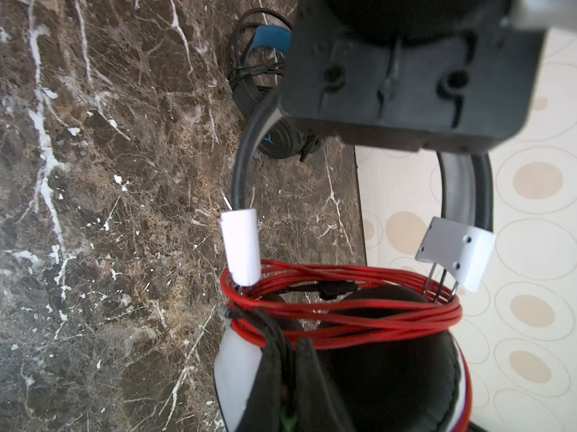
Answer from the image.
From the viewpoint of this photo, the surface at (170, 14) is 0.329m away.
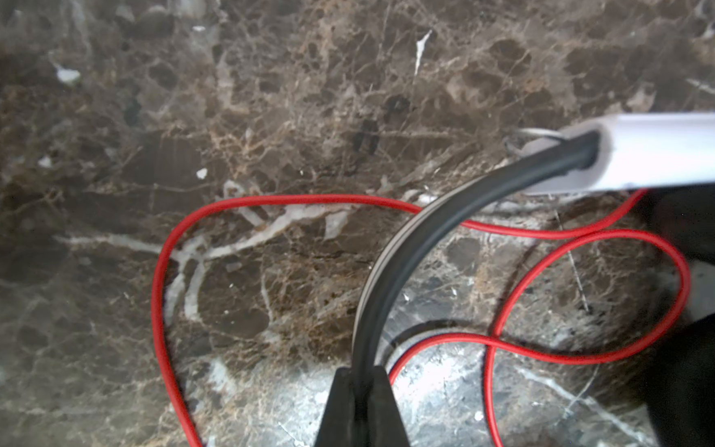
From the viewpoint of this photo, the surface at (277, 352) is 0.113m away.
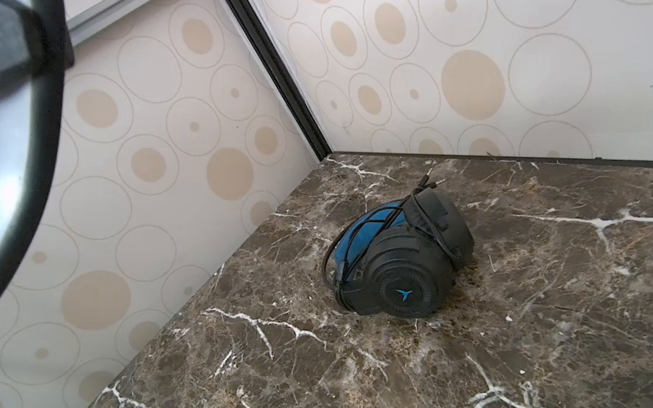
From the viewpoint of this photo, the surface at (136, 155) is 0.727m away.
